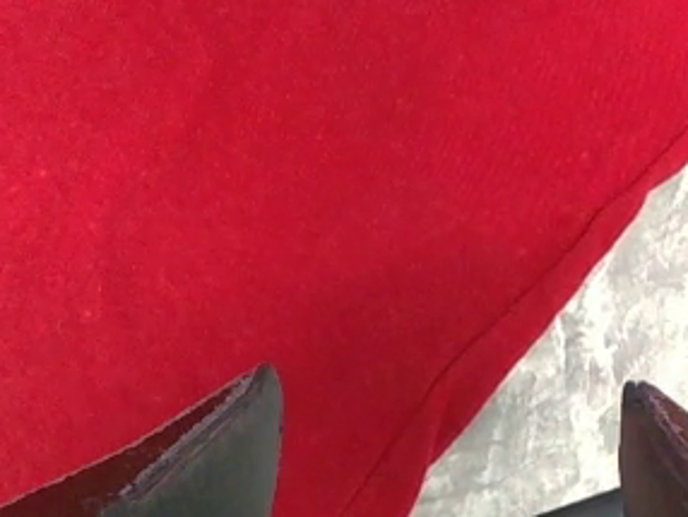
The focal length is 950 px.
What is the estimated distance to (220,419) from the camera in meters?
0.12

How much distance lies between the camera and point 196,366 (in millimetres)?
252

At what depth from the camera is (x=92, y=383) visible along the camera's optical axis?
0.805 ft

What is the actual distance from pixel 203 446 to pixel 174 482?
0.01 metres

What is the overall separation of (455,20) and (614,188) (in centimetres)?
6.8

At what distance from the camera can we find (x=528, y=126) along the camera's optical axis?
268mm

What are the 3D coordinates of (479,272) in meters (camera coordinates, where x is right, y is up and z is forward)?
(0.039, -0.004, 0.267)

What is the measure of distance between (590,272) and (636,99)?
5.4cm

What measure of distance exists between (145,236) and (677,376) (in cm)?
16.6

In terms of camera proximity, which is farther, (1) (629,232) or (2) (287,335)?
(1) (629,232)

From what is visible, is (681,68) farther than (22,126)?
Yes

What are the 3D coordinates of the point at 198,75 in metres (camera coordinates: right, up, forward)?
(-0.035, 0.046, 0.245)

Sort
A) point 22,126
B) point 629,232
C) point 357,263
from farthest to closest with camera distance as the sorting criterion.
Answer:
point 629,232
point 357,263
point 22,126

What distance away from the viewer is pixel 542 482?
28.0 centimetres

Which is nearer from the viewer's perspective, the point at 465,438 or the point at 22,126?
the point at 22,126

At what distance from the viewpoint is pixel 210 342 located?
0.828 feet

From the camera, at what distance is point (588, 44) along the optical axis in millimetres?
271

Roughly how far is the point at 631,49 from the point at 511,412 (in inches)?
4.50

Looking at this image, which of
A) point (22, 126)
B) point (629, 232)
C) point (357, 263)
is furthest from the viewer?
point (629, 232)

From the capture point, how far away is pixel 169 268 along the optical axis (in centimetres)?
24.7

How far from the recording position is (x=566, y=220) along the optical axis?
0.27 metres

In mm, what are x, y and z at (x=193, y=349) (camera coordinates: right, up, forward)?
(-38, -24, 251)

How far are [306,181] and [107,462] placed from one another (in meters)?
0.15
